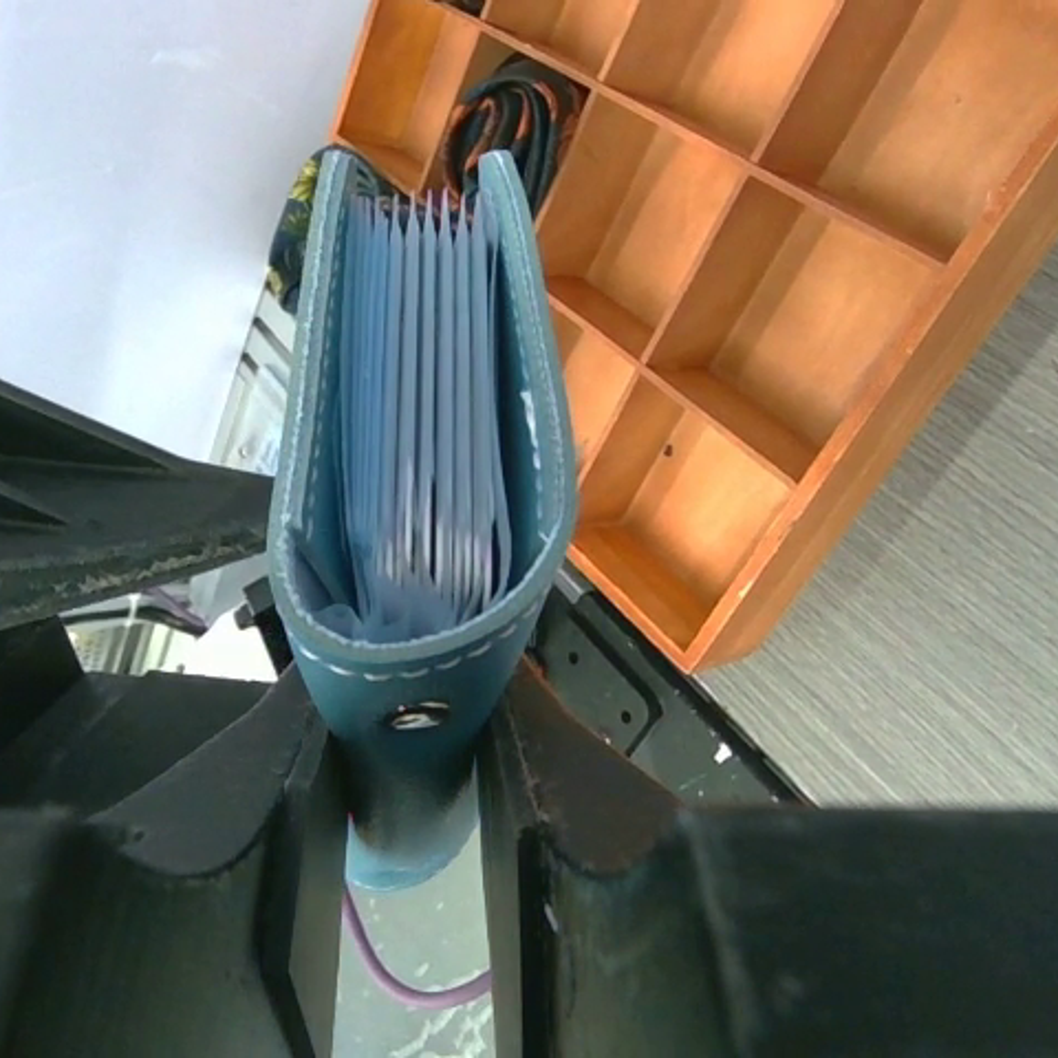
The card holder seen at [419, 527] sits 93 millimetres from the camera.
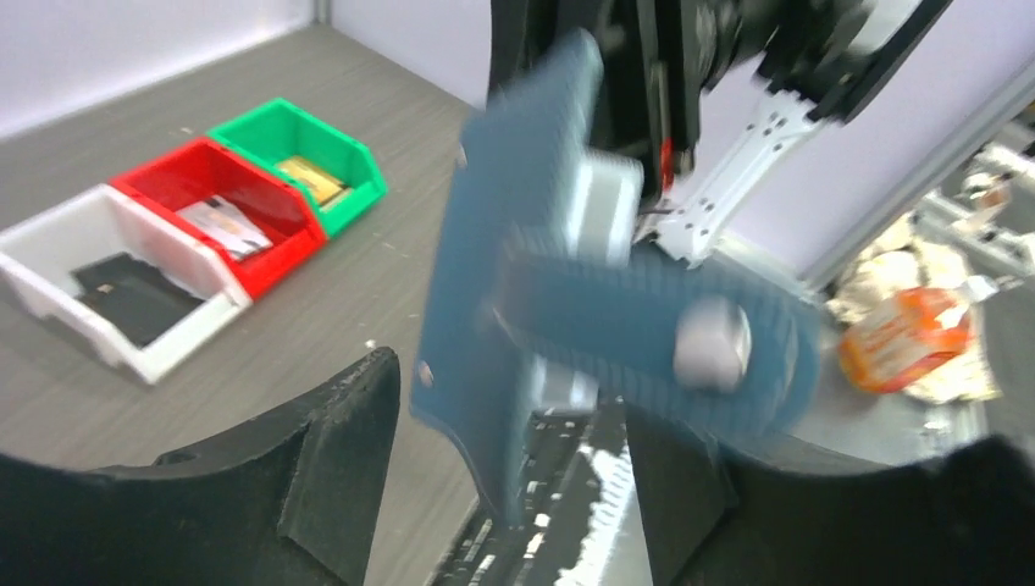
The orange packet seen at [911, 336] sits 688 millimetres from the camera.
